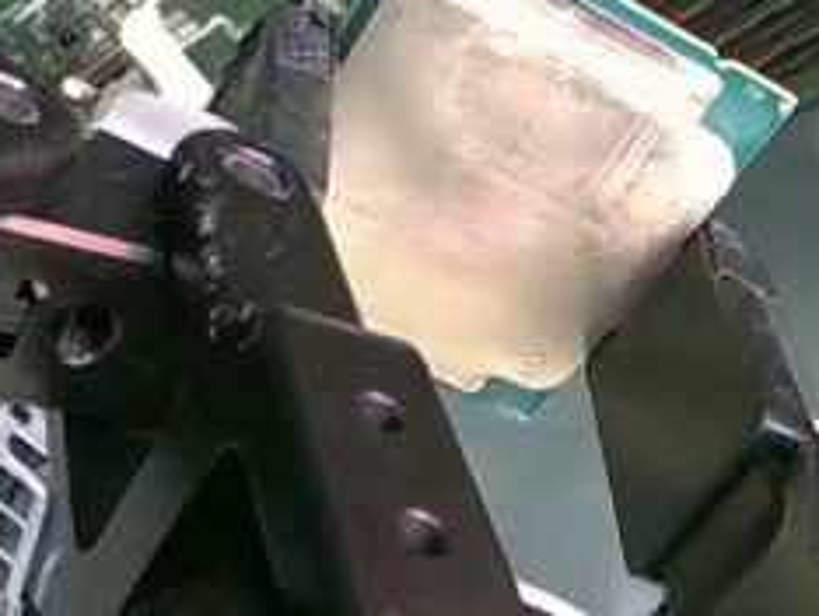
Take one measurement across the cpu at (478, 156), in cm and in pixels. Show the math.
True size: about 4.2 cm
Endpoints: (333, 72), (663, 264)
Size in the image = sqrt((663 - 333)^2 + (264 - 72)^2) = 382 px
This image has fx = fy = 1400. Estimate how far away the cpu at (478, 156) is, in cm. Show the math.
Depth = focal length * true size / size in the image = 1400 * 4.2 / 382 = 15.4 cm
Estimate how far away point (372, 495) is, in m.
0.080
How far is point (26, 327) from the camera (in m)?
0.105
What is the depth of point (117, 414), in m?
0.110
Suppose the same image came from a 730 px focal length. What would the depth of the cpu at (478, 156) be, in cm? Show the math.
Depth = focal length * true size / size in the image = 730 * 4.2 / 382 = 8.0 cm
